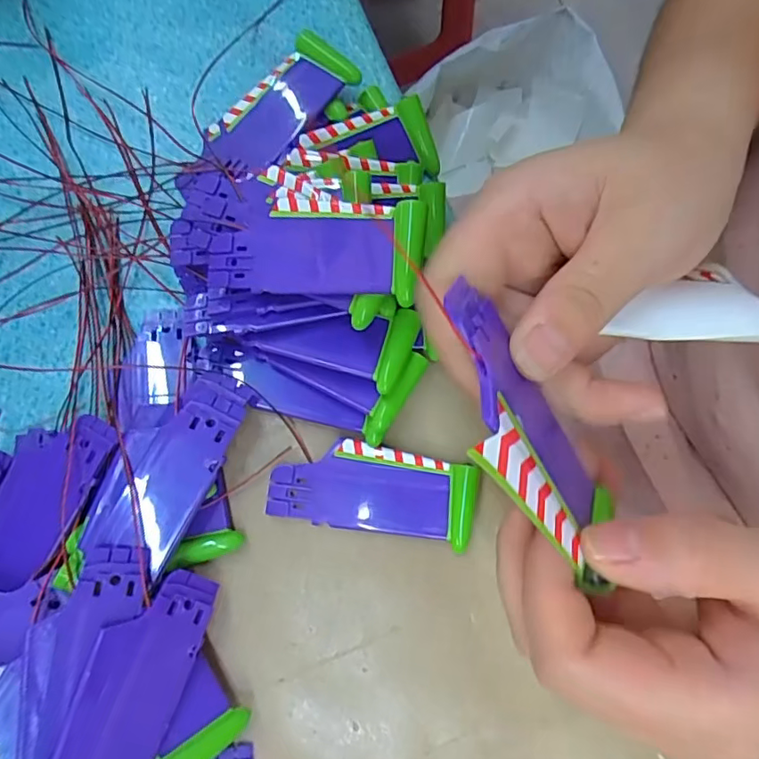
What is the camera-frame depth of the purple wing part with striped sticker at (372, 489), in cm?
24.8
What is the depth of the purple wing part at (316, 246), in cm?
22.0
